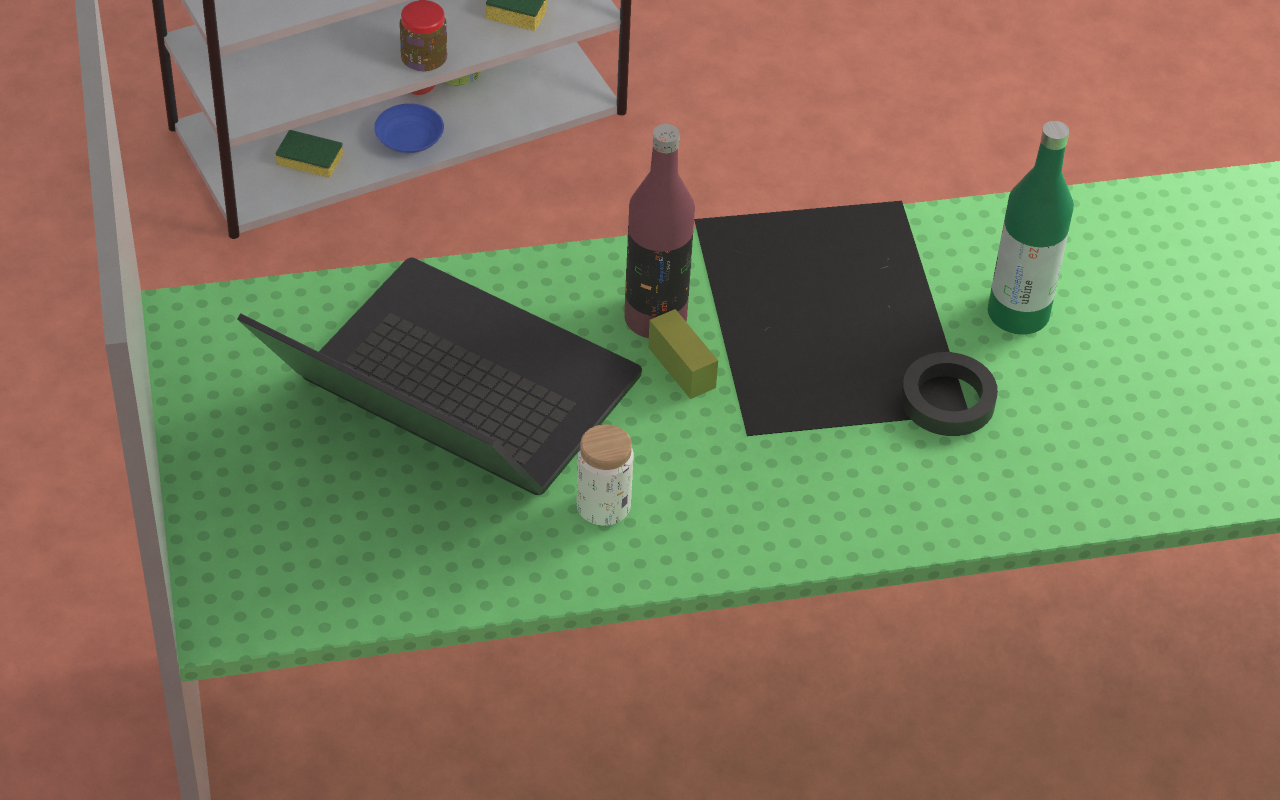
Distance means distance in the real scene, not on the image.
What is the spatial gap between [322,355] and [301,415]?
0.213 m

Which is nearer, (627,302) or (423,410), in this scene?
(423,410)

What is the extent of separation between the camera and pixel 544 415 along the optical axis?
10.319ft

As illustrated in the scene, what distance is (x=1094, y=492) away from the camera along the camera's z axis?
3114 millimetres

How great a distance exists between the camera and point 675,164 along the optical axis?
3070mm

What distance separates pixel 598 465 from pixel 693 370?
232 millimetres

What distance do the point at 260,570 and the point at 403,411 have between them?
23.6 centimetres

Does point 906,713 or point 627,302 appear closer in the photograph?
point 627,302

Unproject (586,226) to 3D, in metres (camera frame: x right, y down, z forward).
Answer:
(-0.087, -0.283, 4.427)

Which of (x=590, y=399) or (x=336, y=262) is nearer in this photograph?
(x=590, y=399)

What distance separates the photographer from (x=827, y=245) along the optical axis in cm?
335.9

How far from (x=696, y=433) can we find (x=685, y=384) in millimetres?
66

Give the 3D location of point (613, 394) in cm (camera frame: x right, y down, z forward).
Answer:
(-3.1, -0.6, 317.0)

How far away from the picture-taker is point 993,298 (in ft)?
10.710

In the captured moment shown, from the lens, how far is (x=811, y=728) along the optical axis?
3.791 m

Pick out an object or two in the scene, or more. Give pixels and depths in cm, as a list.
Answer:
- laptop (466,373): 318.3 cm

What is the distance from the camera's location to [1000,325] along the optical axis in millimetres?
3275

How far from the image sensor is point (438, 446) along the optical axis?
312.1 centimetres
